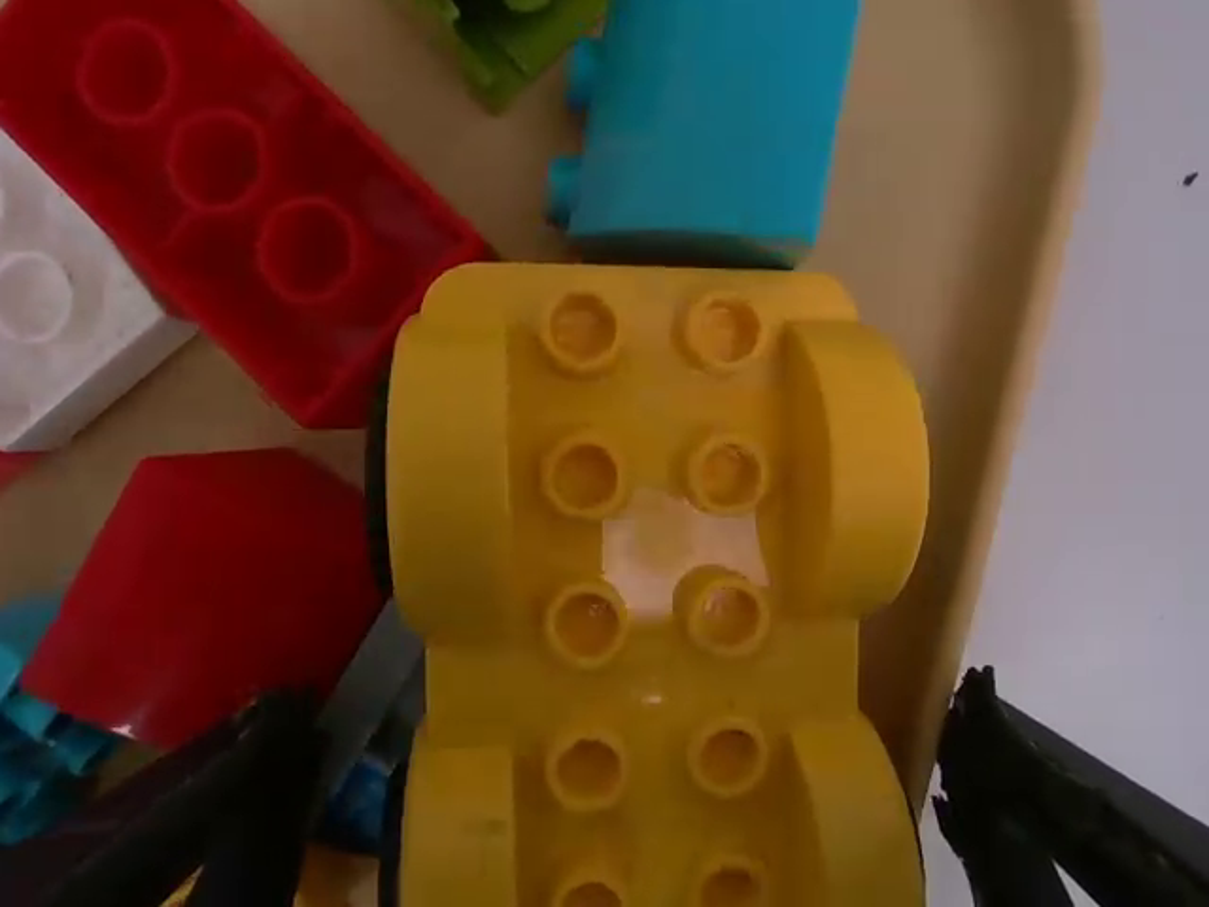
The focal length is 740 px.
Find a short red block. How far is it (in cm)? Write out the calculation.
Position in the image: (218, 588)
Endpoints: (147, 740), (301, 454)
Size in pixels = √((301 − 147)² + (740 − 454)²) = 325 px
Real size ≈ 4.1 cm
Depth = focal length × real size / size in pixels = 740 × 4.1 / 325 = 9.3 cm
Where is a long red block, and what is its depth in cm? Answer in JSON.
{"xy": [218, 159], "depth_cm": 9.0}
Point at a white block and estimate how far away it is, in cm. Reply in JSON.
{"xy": [67, 291], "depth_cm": 10.0}
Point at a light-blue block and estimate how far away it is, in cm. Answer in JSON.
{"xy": [716, 123], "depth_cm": 8.0}
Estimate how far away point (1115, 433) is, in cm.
10.5
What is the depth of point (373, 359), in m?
0.088
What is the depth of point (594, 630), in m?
0.076
